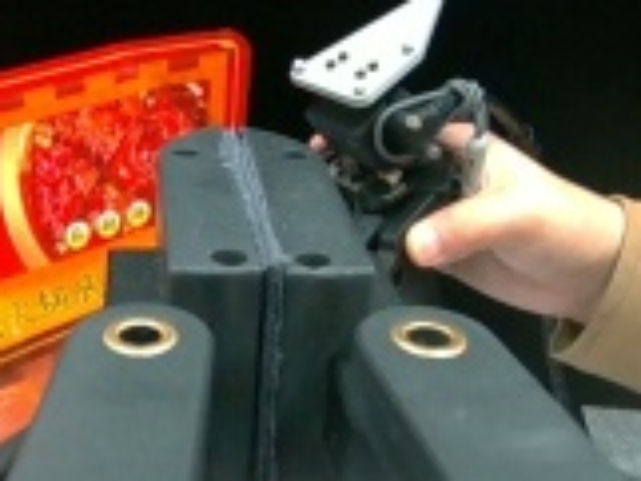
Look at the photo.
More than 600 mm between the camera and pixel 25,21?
yes
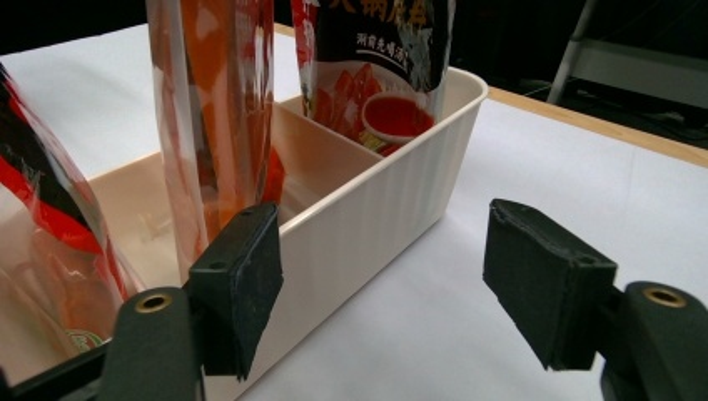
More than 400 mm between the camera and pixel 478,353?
no
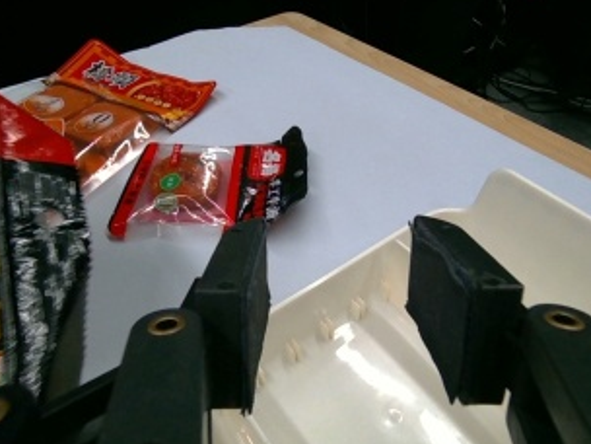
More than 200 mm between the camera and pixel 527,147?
yes
